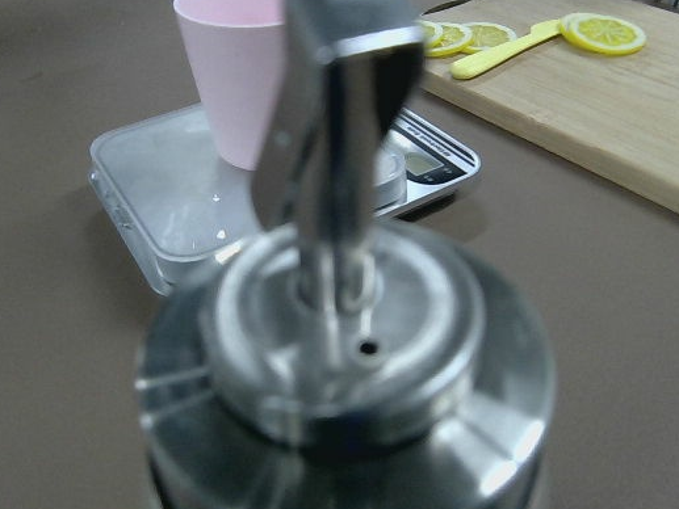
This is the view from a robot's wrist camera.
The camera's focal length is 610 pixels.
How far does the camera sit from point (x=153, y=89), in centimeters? 49.5 cm
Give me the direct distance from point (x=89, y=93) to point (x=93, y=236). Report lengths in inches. 7.7 in
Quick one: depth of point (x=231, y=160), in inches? 12.8 in
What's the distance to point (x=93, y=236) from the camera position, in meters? 0.354 m
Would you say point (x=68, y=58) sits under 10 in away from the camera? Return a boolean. false
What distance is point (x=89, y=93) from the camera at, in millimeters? 495 mm
